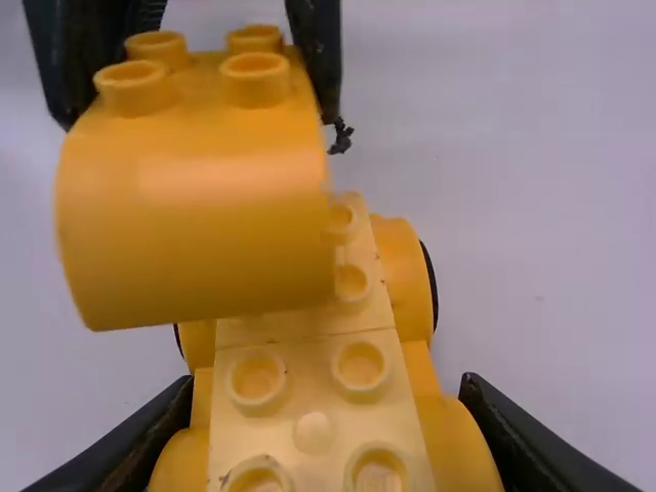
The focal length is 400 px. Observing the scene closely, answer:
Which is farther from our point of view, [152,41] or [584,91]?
[584,91]

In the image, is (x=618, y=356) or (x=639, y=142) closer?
(x=618, y=356)

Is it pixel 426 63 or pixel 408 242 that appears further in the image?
pixel 426 63

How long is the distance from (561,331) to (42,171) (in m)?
0.206

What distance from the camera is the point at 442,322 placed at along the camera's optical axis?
0.379ft

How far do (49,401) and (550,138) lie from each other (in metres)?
0.204

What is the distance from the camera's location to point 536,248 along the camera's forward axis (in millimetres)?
133

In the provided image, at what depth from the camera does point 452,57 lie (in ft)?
0.756

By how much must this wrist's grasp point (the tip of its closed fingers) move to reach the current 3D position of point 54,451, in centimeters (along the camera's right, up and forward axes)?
(-6.7, -1.3, 0.1)

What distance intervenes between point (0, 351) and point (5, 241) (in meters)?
0.049

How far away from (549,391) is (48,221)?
0.574 ft

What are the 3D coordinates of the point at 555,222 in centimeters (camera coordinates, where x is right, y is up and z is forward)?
(7.9, 1.0, 14.0)

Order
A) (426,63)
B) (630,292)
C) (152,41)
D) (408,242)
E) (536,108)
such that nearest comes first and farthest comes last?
(152,41)
(408,242)
(630,292)
(536,108)
(426,63)

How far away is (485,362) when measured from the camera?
4.22 inches

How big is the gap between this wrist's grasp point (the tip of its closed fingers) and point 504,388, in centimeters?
4.5

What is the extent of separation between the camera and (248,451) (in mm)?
57

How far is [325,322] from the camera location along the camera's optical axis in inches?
2.79

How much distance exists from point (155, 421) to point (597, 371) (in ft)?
0.349

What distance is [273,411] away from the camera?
2.40 inches

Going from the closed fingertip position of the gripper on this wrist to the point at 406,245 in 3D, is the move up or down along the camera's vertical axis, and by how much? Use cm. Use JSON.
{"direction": "up", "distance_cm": 3.6}

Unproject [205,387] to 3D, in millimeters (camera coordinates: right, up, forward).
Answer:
(-24, -27, 79)

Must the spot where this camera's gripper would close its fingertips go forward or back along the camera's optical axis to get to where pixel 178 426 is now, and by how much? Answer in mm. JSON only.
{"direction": "back", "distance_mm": 23}

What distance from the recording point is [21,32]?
283 millimetres

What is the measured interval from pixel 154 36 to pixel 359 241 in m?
0.051

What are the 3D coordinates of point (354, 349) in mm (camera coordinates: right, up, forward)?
(4, -16, 67)

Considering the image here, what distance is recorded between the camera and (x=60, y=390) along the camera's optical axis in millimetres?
106

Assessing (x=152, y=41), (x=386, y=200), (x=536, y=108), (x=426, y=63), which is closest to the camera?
(x=152, y=41)
